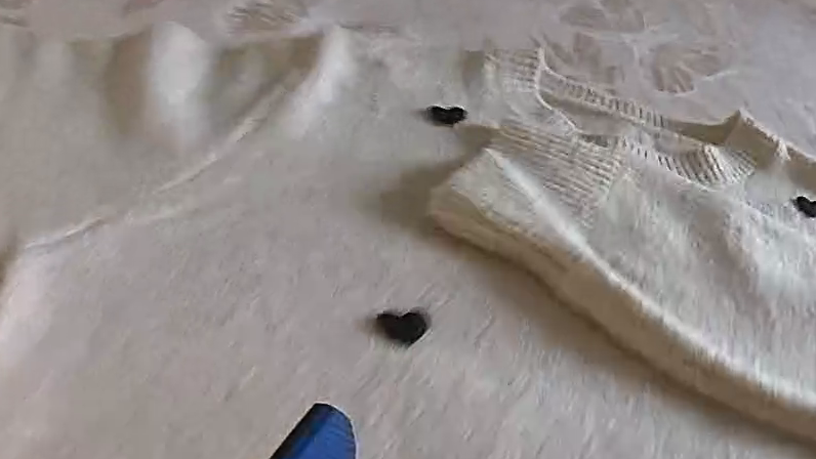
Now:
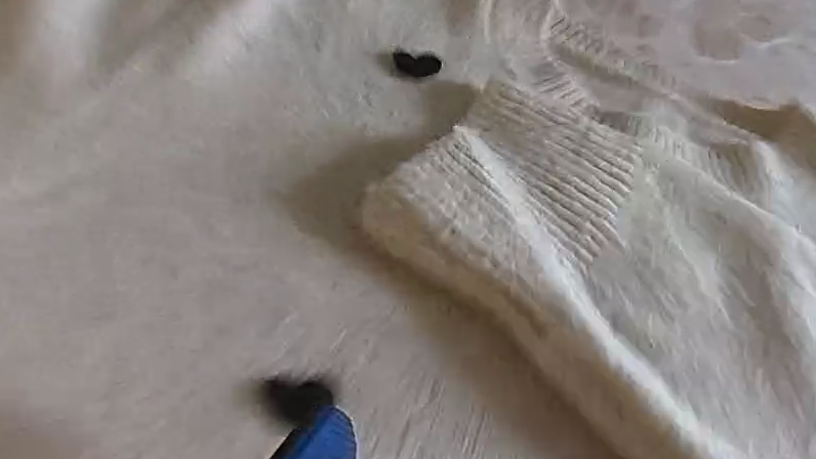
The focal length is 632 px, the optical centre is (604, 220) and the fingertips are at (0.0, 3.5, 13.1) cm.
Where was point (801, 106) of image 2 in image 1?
[744, 117]
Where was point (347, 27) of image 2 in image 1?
[392, 92]
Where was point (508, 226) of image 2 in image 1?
[530, 207]
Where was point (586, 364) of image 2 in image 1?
[596, 286]
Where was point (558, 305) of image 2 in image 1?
[573, 253]
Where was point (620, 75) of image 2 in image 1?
[597, 110]
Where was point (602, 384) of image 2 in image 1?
[608, 298]
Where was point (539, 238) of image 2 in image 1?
[553, 213]
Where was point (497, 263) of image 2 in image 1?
[526, 229]
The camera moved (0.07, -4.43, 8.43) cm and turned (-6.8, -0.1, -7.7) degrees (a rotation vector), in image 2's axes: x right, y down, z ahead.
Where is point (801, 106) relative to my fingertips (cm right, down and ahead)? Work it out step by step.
Match in image 1: (744, 117)
Lens distortion: small
With the camera's turn undone = (744, 117) rotated by (6.8, 0.1, 7.7) degrees = (767, 59)
Shift in y = 59 − 106 = -47 px
Pixels from centre = 59 − 220 = -161 px
Depth = (focal length × move down − pixels from centre × move ahead) ÷ shift = (632 × (-4.43) − (-161) × 8.43) ÷ (-47) = (-2799.76 − (-1357.23)) ÷ (-47) = -1442.53 ÷ (-47) = 30.7 cm
Right of the camera ≈ 10.0 cm
Down from the camera ≈ -5.8 cm
Offset = (right, down, depth) − fingertips = (10.0, -5.8, 30.7) − (0.0, 3.5, 13.1) = (10.0, -9.3, 17.6) cm
Between the fingers? no
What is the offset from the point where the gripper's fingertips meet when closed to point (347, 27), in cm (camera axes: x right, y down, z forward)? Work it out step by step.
Match in image 1: (392, 92)
Lens distortion: too large to triangulate
Depth ≈ 22.8 cm
Right of the camera ≈ -10.2 cm
Down from the camera ≈ -7.7 cm
Offset = (right, down, depth) − fingertips = (-10.2, -7.7, 22.8) − (0.0, 3.5, 13.1) = (-10.2, -11.2, 9.7) cm
Between the fingers? no
